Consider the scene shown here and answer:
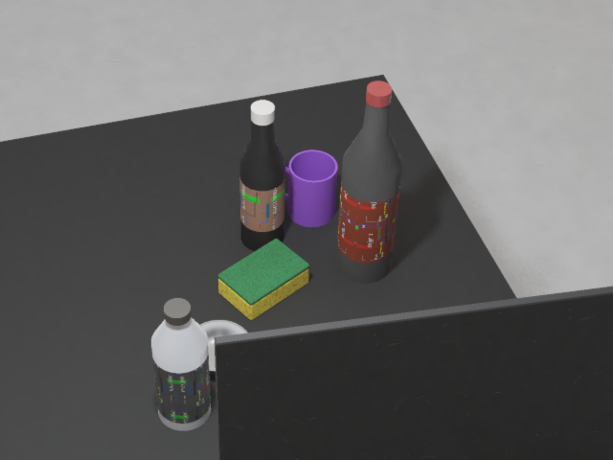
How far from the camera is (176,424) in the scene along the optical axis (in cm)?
139.9

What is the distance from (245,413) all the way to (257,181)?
654mm

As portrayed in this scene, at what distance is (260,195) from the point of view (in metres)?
1.549

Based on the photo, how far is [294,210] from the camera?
1.653 metres

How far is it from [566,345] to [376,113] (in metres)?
0.549

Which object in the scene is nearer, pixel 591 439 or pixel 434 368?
pixel 434 368

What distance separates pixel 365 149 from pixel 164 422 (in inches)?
16.16

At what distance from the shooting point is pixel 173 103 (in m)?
2.958

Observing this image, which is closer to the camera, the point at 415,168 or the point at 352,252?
the point at 352,252

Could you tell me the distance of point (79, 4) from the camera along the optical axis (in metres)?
3.258

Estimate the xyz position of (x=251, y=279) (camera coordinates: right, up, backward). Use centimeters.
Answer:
(-7.2, -6.5, -153.9)

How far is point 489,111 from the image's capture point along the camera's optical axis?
9.753 feet

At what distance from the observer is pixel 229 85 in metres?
3.017

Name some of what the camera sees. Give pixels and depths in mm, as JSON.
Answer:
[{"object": "mug", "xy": [308, 195], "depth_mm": 1618}, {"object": "bottle", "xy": [370, 194], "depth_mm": 1472}]

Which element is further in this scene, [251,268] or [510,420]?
[251,268]

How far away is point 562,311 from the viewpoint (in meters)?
0.898

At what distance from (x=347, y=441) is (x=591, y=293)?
9.16 inches

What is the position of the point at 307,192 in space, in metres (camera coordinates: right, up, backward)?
(0.002, 0.052, -1.615)
